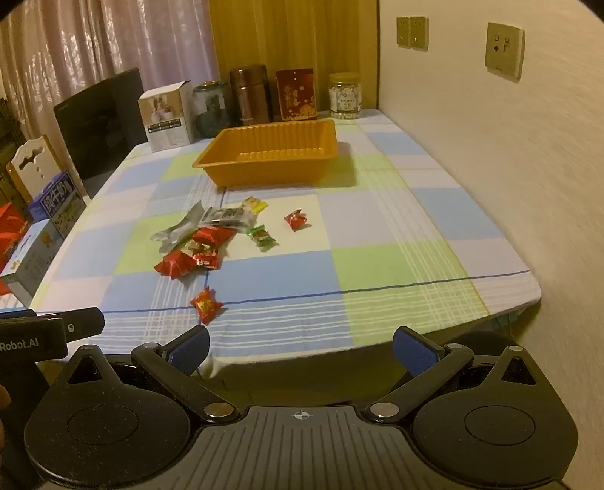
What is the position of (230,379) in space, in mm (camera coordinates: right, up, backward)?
(-80, -133, -289)

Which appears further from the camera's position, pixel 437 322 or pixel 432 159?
pixel 432 159

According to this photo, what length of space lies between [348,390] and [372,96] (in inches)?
34.58

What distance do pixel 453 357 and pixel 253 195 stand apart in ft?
1.543

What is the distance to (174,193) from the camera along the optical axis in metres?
0.541

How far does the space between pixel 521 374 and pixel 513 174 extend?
41.0 cm

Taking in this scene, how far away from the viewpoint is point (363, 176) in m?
0.519

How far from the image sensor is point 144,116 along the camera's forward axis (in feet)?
2.105

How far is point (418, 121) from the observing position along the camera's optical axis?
60.4cm

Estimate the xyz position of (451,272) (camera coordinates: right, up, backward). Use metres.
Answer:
(0.198, -0.015, -0.337)

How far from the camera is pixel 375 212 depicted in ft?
1.439

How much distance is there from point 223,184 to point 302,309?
0.329 metres

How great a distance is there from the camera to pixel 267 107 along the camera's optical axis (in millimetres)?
734

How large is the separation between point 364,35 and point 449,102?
1.431ft

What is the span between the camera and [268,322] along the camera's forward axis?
0.310 m

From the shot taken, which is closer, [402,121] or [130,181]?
[130,181]

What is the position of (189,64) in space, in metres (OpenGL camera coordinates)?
(-0.654, 1.147, -1.261)

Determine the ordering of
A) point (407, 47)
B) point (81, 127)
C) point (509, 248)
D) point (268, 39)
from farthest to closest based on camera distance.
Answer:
point (81, 127)
point (268, 39)
point (407, 47)
point (509, 248)

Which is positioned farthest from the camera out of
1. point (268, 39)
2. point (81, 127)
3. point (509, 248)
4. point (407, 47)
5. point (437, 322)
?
point (81, 127)

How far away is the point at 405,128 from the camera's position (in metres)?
0.684

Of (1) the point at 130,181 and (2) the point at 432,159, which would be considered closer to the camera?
(2) the point at 432,159

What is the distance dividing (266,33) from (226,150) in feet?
1.371

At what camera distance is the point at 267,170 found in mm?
489
